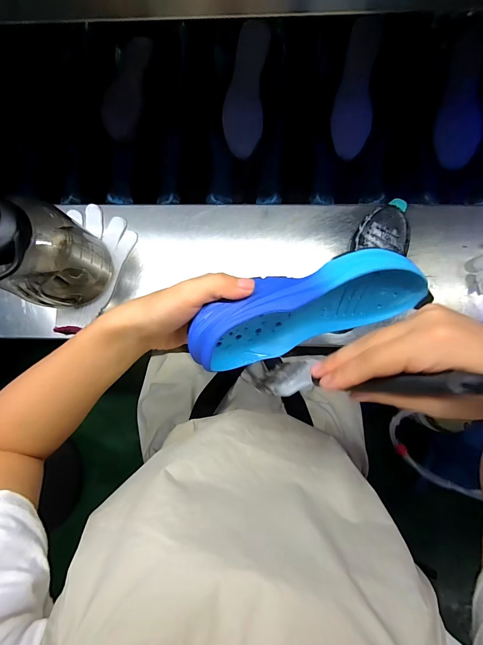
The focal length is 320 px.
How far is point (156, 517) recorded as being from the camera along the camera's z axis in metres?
0.208

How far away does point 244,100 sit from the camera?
0.584 metres

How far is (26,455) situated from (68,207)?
0.433 m

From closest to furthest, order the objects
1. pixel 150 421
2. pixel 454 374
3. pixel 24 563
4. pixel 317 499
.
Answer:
pixel 454 374 < pixel 24 563 < pixel 317 499 < pixel 150 421

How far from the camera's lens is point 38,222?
397 mm

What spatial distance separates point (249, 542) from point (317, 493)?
107mm

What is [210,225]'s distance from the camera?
1.806 ft

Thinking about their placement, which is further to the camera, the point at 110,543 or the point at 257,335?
the point at 257,335

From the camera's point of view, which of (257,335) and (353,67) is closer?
(257,335)

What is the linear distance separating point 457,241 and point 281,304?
45.1 cm

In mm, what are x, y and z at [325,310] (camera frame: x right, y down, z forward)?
(83, -12, 313)

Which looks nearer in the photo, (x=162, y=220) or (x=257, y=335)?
(x=257, y=335)

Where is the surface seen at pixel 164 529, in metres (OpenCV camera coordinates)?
(-0.049, 0.130, 0.200)

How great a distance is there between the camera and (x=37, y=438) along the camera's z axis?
11.28 inches

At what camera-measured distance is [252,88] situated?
0.581 m

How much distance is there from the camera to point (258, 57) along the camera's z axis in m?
0.567

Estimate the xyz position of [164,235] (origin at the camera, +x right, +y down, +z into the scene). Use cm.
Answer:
(-13.3, -15.0, 55.7)

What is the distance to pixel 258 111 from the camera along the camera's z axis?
589 mm

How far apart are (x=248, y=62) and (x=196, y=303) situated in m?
0.555

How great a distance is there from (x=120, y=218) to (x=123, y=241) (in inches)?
1.62

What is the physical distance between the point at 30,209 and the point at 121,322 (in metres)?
0.257

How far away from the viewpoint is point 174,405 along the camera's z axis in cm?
49.8

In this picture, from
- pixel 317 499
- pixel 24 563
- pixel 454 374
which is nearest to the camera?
pixel 454 374
